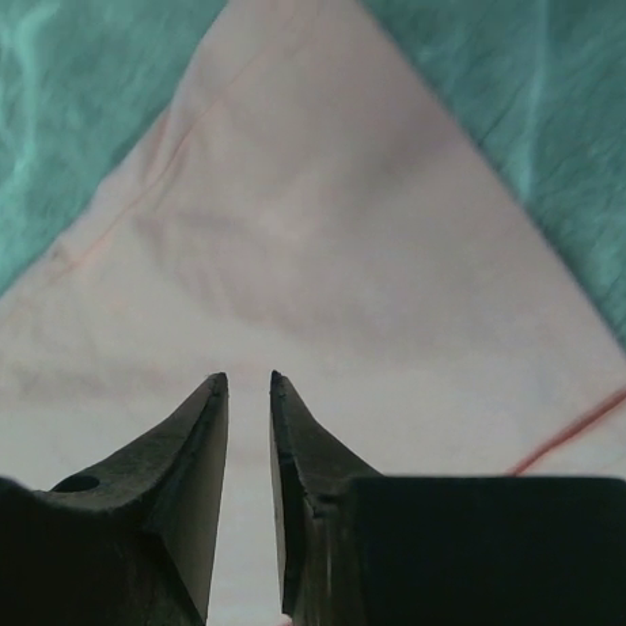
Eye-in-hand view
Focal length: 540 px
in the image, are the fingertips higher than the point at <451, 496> yes
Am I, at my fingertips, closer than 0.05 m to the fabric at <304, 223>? no
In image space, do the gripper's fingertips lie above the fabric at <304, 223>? no
